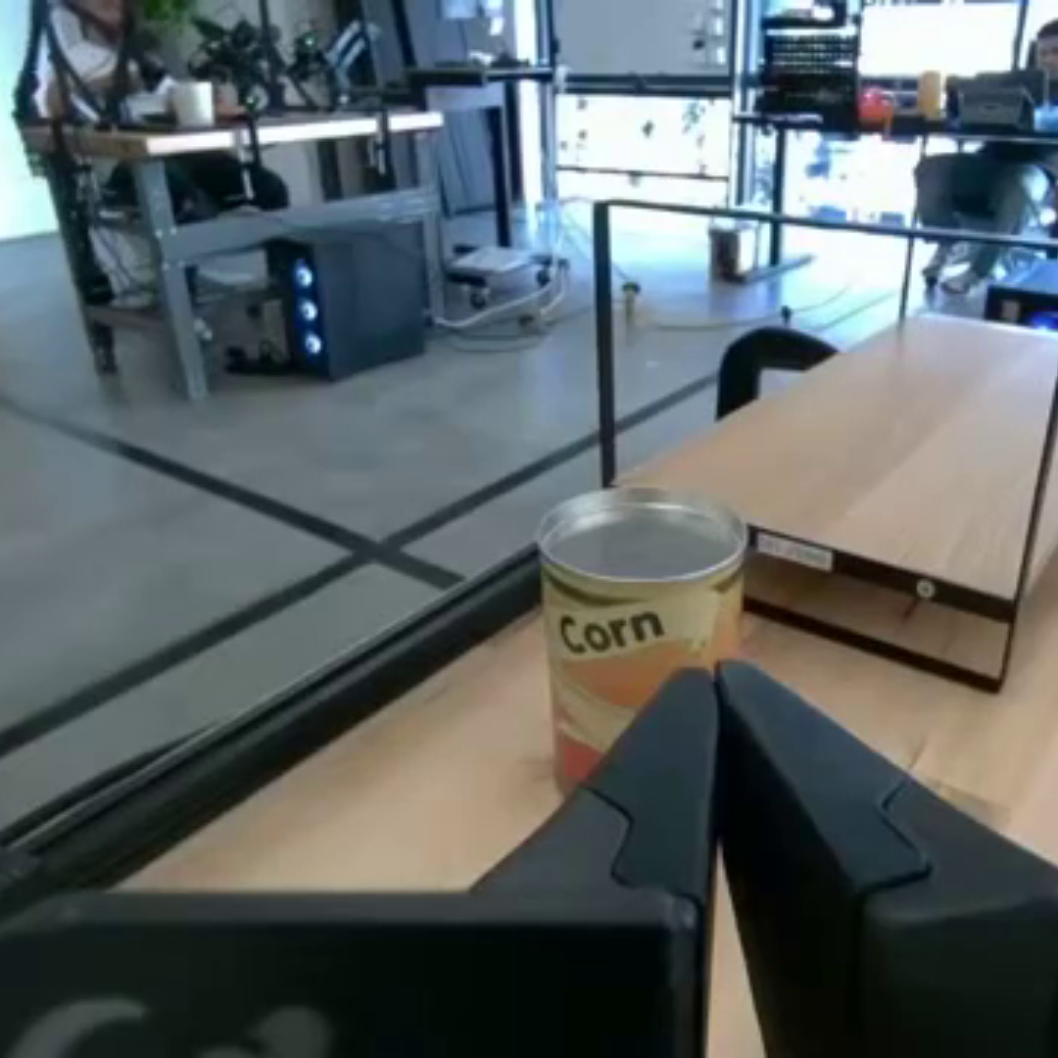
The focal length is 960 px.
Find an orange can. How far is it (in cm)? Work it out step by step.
Position in the image: (642, 545)
Edge pixels: (548, 642), (739, 629)
Apparent size = sqrt((739 - 548)^2 + (642 - 629)^2) = 191 px
True size: about 6.1 cm
Distance from the camera = focal length * true size / apparent size = 960 * 6.1 / 191 = 30.7 cm
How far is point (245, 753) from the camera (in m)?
0.34
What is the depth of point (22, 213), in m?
4.72
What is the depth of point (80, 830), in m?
0.31
